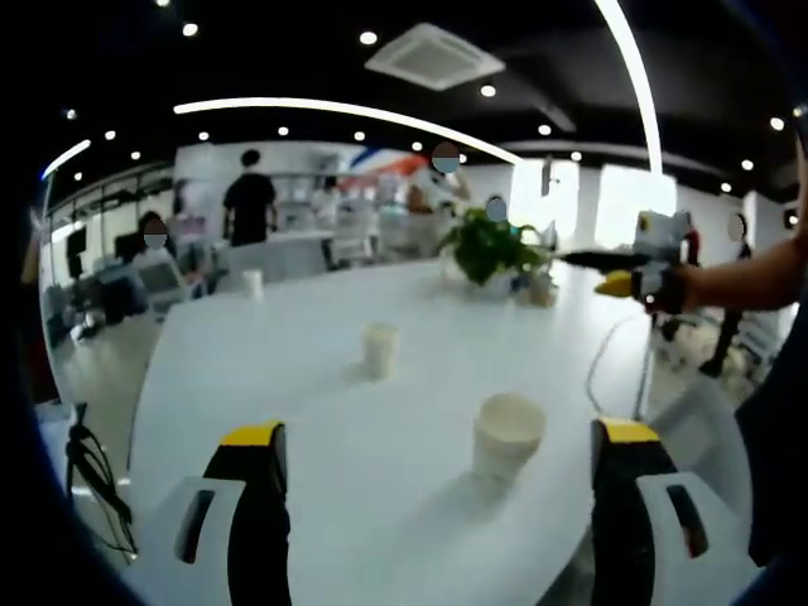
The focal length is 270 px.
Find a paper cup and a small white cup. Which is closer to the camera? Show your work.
Paper cup: at (509, 423), depth ≈ 25.2 cm
Small white cup: at (380, 344), depth ≈ 48.3 cm
Compare the depths: 25.2 < 48.3
Answer: paper cup
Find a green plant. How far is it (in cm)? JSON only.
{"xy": [489, 246], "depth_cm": 87.0}
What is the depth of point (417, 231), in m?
1.571
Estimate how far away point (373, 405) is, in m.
0.419
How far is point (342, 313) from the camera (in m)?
0.780
